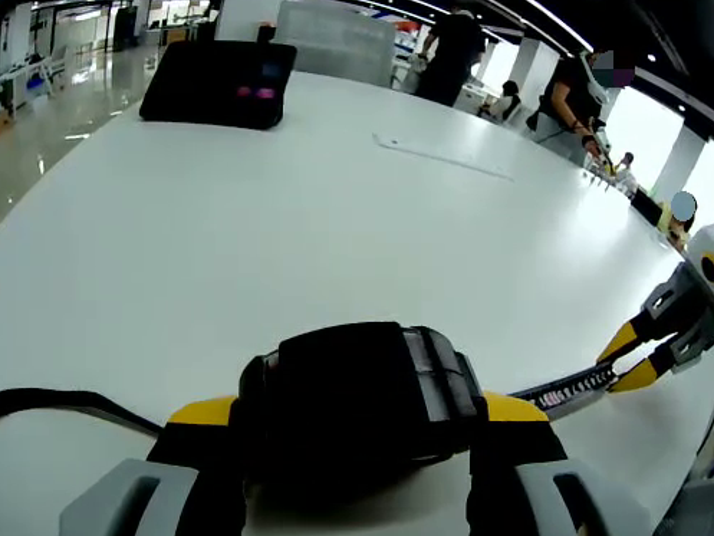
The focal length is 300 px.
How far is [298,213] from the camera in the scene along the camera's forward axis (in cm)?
27.3

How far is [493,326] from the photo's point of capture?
0.228m

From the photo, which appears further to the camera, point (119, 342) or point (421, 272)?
point (421, 272)

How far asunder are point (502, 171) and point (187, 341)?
620 millimetres

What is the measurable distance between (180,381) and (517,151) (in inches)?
39.41

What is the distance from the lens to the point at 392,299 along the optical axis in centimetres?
22.4

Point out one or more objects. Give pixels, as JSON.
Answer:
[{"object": "thin black strap", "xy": [45, 398]}]

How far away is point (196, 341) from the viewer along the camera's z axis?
0.160 meters

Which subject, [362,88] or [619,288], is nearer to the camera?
[619,288]

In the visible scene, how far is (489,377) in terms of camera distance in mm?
191

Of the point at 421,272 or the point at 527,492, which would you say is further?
the point at 421,272

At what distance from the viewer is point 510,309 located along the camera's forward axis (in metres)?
0.249

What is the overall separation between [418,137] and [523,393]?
1.697 feet

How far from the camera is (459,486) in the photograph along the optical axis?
0.429ft

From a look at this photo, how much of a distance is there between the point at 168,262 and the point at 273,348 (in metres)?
0.105

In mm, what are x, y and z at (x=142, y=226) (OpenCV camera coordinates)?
(-182, -34, 210)

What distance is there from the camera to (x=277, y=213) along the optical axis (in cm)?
26.5

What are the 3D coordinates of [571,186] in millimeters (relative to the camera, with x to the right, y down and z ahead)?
(673, -254, 758)
